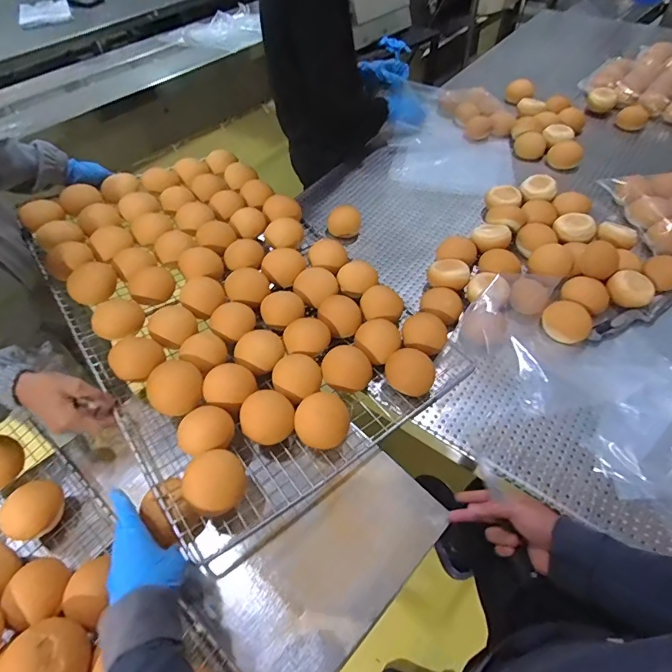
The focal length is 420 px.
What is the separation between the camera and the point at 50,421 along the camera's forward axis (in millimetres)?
581

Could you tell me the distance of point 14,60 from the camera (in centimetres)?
184.8

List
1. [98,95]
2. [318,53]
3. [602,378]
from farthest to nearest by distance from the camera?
[98,95] > [318,53] > [602,378]

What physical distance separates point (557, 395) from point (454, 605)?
821 millimetres

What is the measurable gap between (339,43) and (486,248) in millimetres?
655

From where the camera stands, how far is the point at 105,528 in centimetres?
59.7

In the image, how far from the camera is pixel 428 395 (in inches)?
27.35

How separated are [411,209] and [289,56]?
0.489m

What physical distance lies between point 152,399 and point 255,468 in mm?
184

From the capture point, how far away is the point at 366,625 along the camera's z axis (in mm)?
530

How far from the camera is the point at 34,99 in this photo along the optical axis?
4.472 ft

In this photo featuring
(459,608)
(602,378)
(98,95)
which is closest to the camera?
(602,378)

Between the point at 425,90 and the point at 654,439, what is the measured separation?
1.079 m

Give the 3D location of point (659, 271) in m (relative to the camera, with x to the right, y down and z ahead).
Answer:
(0.614, -0.122, 0.800)

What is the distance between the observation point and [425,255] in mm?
922

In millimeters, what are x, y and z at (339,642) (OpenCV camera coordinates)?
(5, 375, 514)

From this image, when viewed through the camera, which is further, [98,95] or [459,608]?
[98,95]

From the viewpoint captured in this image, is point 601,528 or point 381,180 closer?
point 601,528

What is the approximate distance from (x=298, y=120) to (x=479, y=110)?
0.544 metres

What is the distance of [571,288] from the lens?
0.781m

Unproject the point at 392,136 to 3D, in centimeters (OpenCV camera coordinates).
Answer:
(15.6, -55.3, 116.9)

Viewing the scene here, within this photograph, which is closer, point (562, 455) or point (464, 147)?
point (562, 455)

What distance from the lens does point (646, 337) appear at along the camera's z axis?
0.740m
